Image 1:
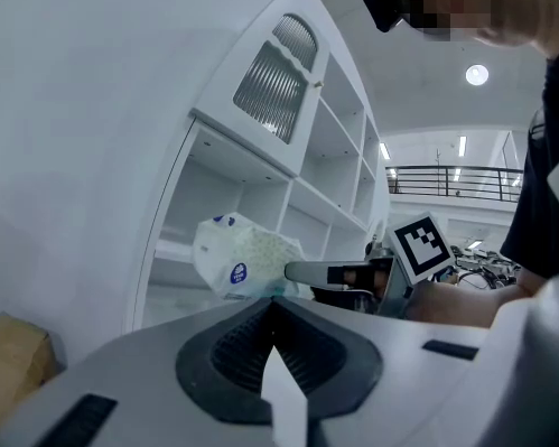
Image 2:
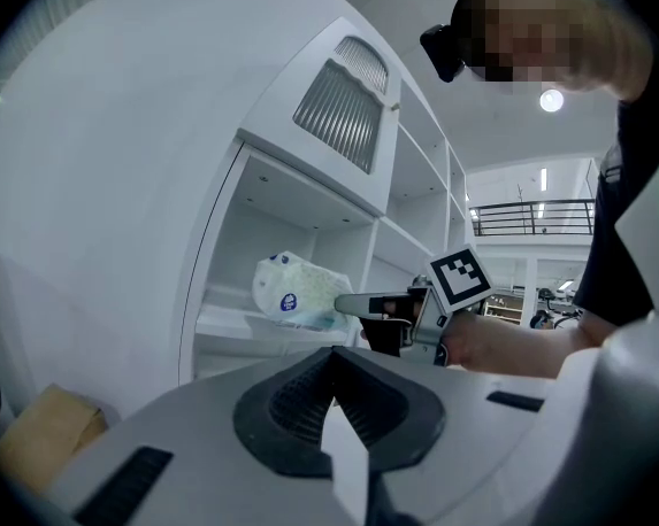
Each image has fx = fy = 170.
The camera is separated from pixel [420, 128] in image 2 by sixty-two centimetres.
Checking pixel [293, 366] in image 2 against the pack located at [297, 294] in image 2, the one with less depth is pixel [293, 366] in image 2.
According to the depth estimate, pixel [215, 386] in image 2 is six centimetres from the camera.
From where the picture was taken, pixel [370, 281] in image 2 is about seventy-one centimetres away.
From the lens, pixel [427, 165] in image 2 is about fifty-two centimetres away.
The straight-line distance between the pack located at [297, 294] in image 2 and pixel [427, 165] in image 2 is sixty-three centimetres.
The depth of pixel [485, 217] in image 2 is three hundred fifty-five centimetres.
